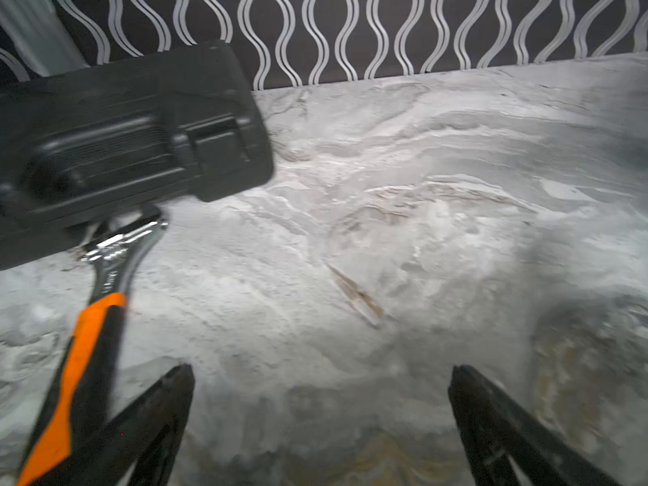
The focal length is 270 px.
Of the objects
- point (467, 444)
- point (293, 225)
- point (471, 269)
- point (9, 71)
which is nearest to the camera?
point (467, 444)

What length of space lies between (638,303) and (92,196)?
1.152 feet

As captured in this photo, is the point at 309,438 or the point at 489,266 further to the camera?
the point at 489,266

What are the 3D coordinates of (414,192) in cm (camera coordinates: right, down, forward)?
(7.5, -4.0, 22.2)

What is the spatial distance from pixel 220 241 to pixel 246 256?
0.026 metres

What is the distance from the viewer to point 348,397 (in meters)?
0.141

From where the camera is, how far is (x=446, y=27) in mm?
334

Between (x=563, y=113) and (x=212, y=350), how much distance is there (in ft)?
1.246

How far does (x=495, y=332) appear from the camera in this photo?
0.154 metres

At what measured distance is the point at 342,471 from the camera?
124mm

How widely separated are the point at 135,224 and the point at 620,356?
312mm

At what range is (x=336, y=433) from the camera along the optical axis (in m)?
0.132

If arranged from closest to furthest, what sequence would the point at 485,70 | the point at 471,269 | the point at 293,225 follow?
the point at 471,269 → the point at 293,225 → the point at 485,70

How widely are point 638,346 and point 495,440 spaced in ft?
0.457

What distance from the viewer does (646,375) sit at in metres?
0.137

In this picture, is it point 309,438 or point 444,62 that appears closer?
point 309,438

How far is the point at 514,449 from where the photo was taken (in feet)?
0.216

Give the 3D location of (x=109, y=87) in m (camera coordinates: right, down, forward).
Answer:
(-0.193, -0.131, 0.239)

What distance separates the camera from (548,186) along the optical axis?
0.216 m

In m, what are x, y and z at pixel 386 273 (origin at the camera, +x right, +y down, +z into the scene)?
(0.041, 0.019, 0.180)

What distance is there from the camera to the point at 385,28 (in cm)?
33.8

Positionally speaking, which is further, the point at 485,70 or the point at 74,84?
the point at 485,70

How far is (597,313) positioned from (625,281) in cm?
3.4
